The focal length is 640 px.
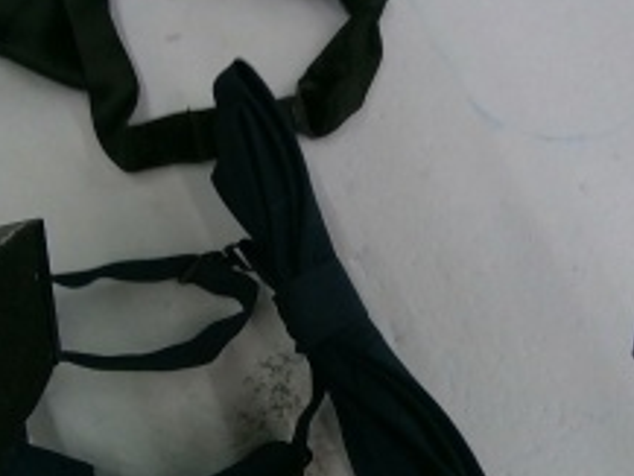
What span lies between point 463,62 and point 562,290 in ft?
0.248

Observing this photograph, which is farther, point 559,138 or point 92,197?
point 559,138

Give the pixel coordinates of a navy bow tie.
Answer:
[322,308]

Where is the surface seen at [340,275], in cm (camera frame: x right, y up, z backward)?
(0.5, -0.9, -15.0)

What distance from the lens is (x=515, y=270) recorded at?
186 millimetres

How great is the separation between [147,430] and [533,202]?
0.126 meters

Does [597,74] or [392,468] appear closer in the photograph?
[392,468]

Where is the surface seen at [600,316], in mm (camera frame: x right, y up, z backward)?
(80, -22, -186)

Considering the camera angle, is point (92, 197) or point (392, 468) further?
point (92, 197)

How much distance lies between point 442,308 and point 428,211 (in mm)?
28

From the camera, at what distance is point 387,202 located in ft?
0.608

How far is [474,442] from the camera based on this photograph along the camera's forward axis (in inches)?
6.77

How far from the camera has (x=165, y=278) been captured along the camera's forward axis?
0.545 ft

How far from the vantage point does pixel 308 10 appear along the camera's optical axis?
19.7cm

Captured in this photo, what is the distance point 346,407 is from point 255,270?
1.57 inches

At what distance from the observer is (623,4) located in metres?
0.216

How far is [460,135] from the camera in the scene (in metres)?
0.194

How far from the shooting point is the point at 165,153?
17.1cm
